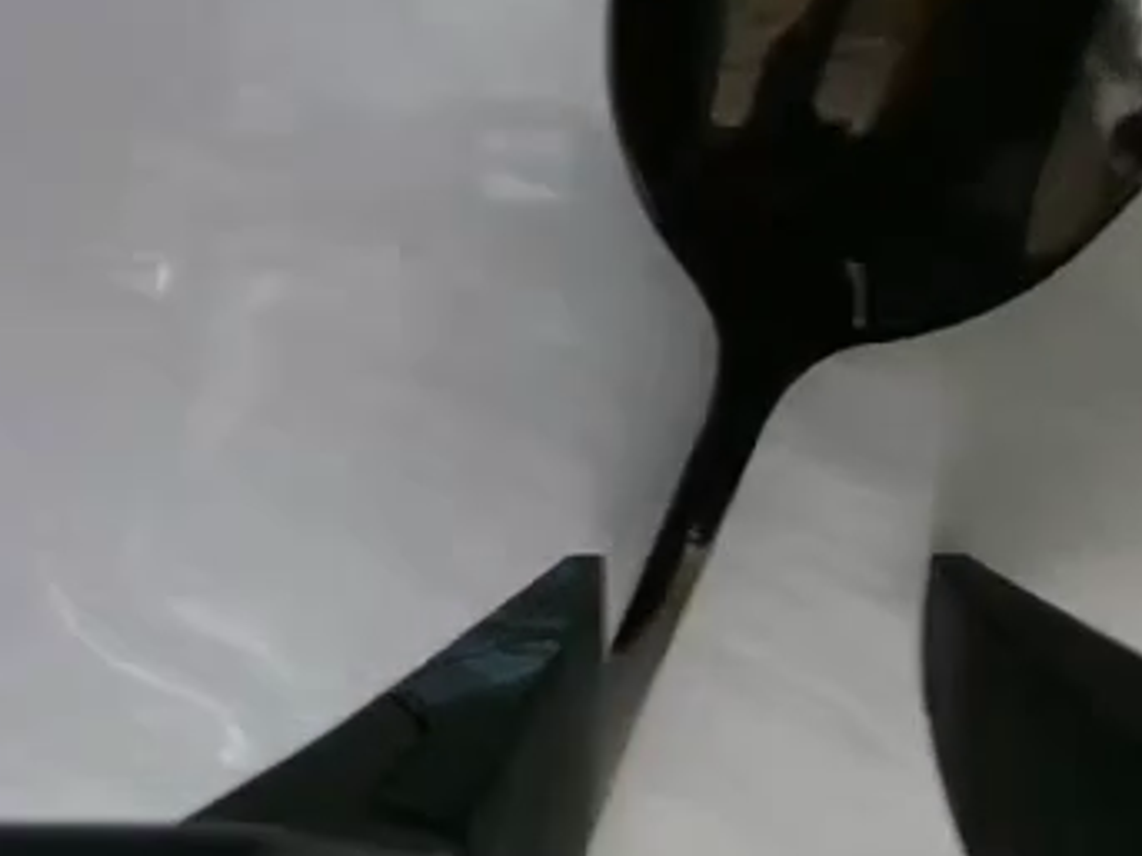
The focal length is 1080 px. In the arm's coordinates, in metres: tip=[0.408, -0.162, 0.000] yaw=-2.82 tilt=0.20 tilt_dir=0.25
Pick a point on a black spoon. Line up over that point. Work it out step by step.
Black spoon: at (854, 238)
Where the gripper would land: (775, 607)
Gap right in the image ≈ 0.007 m
Gap up in the image ≈ 0.039 m
Image right, in the arm's axes = (cos(yaw), sin(yaw)) = (cos(-2.82), sin(-2.82)) = (-0.949, -0.316)
Image up, in the arm's axes = (-sin(yaw), cos(yaw)) = (0.316, -0.949)
Move = gap right × image right + gap up × image up = 0.007 × (-0.949, -0.316) + 0.039 × (0.316, -0.949) = (0.006, -0.039) m
Target = tip + move = (0.408, -0.162) + (0.006, -0.039) = (0.414, -0.201) m
Length of the move = √(0.006² + (-0.039)²) = 0.039 m
Lined up before moving (within 0.02 m)? 0.039 ≥ 0.02, so no
